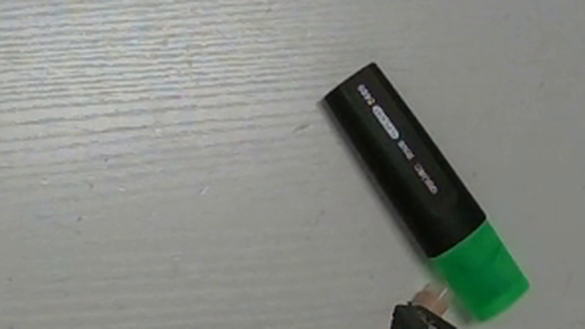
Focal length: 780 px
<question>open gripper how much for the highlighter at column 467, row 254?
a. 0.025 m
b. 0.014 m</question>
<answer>a. 0.025 m</answer>
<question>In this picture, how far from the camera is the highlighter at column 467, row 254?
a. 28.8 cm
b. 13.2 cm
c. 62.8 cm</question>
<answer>a. 28.8 cm</answer>
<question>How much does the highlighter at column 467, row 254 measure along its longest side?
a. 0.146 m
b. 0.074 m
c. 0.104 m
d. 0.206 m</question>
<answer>c. 0.104 m</answer>
